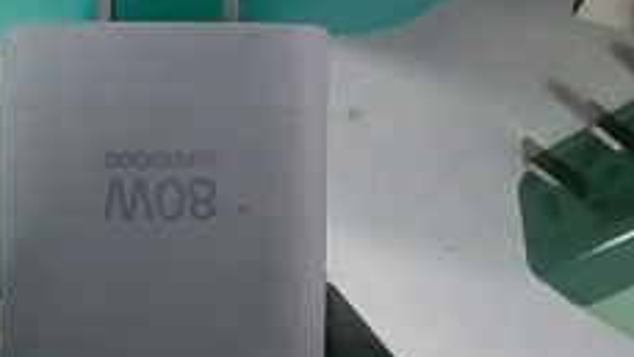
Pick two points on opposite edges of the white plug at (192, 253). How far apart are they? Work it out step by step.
Actual size ≈ 3.0 cm
Edge pixels: (1, 251), (325, 255)
Size in pixels = √((325 - 1)² + (255 - 251)²) = 324 px
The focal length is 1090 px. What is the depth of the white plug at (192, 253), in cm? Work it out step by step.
Depth = focal length · actual size / size in pixels = 1090 · 3.0 / 324 = 10.1 cm
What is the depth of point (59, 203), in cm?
9.9
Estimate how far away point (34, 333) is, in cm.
10.1
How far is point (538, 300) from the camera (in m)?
0.24
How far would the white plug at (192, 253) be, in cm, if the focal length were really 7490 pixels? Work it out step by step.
Depth = focal length · actual size / size in pixels = 7490 · 3.0 / 324 = 69.4 cm
